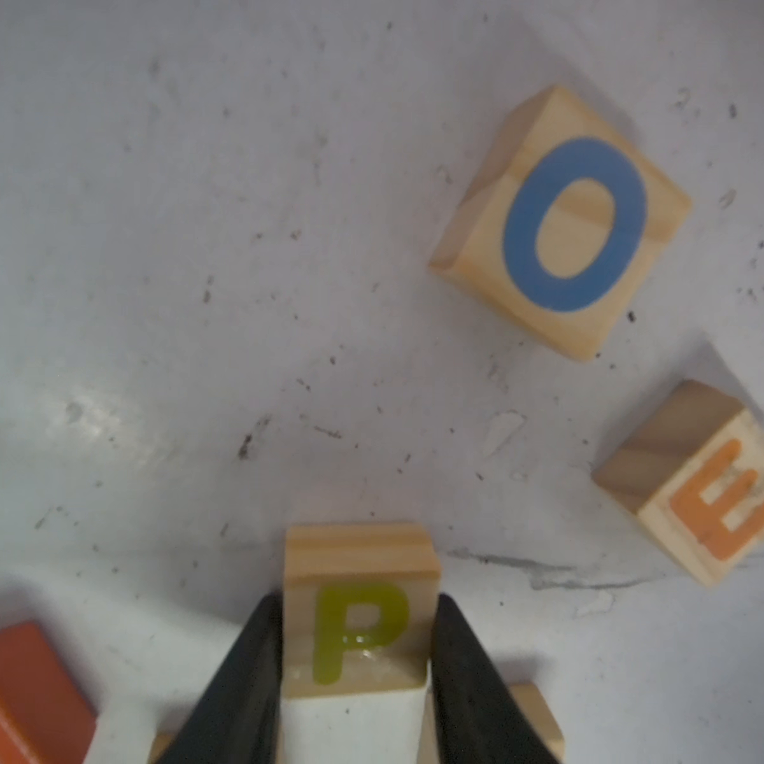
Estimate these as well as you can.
Prompt: Would a left-to-right scan of this photo reach the cube near x=360, y=587 before the block near x=568, y=216?
Response: Yes.

Prompt: After the cube near x=360, y=587 and the block near x=568, y=216 trade places, the block near x=568, y=216 ends up on which side of where it started in the image, right or left?
Response: Left.

